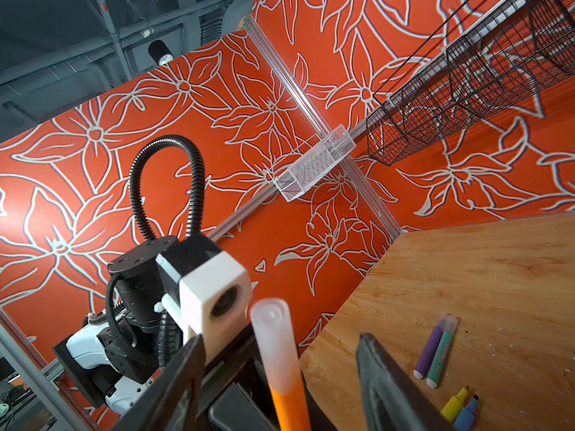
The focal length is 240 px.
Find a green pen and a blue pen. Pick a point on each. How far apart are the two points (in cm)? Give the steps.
Green pen: at (451, 325), depth ~ 45.4 cm
Blue pen: at (467, 412), depth ~ 32.9 cm
Gap in the image plane ~ 8.5 cm
Depth gap = 45.4 - 32.9 = 12.5 cm
Total distance = sqrt(gap in the image plane**2 + depth gap**2) = sqrt(8.5**2 + 12.5**2) = 15.1 cm
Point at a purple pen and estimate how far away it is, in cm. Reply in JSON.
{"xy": [429, 351], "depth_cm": 43.8}
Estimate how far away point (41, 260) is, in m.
0.608
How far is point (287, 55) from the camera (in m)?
0.867
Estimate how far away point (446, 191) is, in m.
0.705
